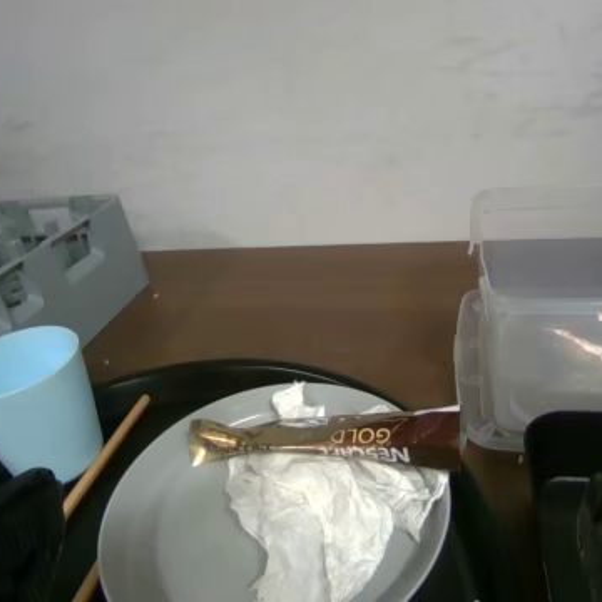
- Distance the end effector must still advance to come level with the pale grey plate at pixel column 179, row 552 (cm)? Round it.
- 14cm
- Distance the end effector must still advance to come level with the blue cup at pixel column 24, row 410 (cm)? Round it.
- 18cm
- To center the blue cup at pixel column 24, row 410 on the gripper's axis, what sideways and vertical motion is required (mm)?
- Left: 166mm / down: 111mm
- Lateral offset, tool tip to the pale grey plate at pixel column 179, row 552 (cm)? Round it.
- Left: 8cm
